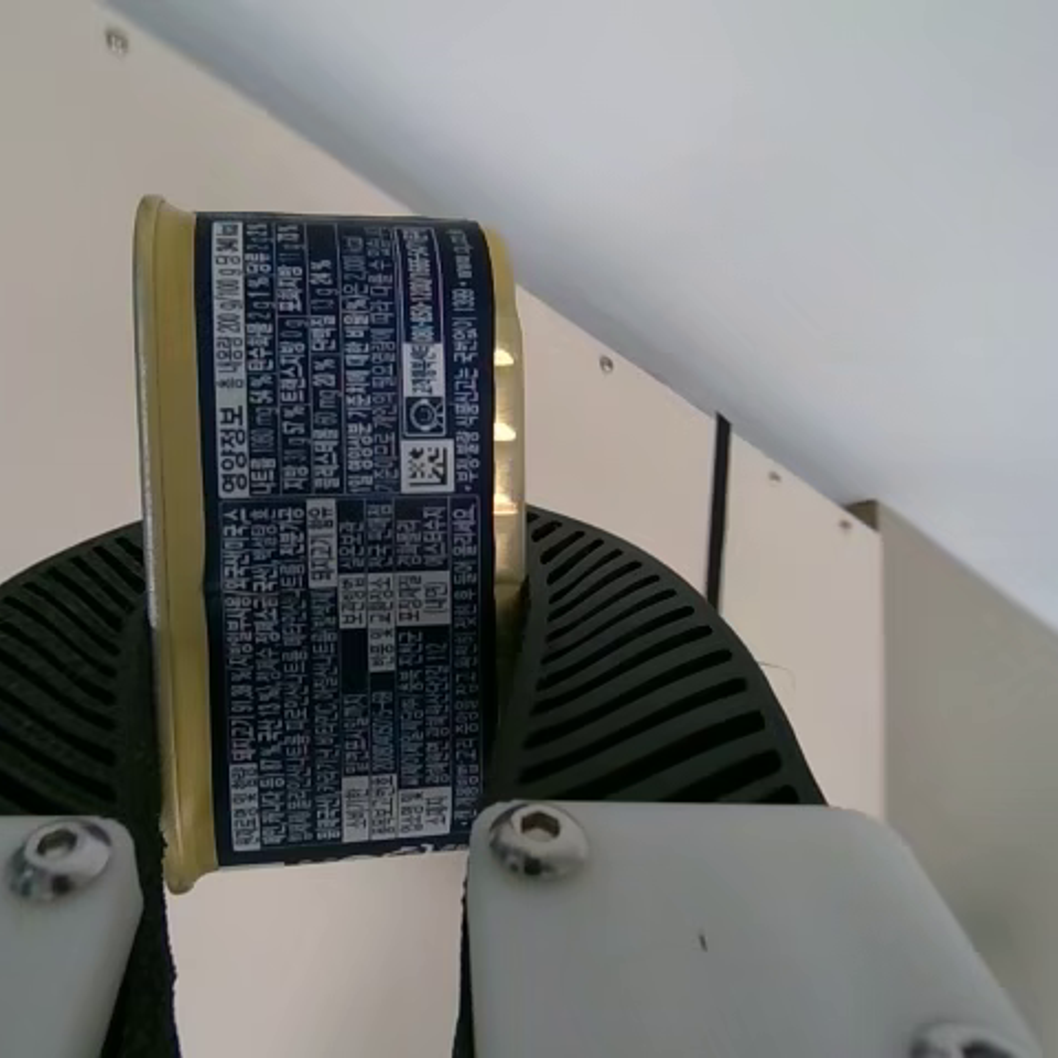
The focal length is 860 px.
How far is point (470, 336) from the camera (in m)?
0.106
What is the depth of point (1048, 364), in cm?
73.3
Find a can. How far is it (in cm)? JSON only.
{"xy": [351, 662], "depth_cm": 10.6}
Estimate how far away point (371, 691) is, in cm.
10.7
